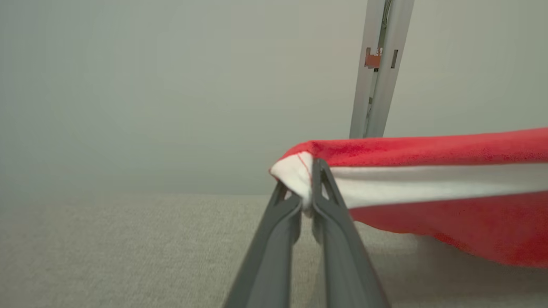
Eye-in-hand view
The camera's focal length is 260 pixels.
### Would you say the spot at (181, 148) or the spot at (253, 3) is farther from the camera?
the spot at (181, 148)

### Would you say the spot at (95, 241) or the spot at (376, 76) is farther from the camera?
the spot at (376, 76)

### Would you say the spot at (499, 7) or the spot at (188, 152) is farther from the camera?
the spot at (188, 152)

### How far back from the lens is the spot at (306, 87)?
48.8 centimetres

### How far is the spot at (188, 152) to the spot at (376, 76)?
41.8 centimetres

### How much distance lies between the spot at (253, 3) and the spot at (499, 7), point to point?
42.0 centimetres

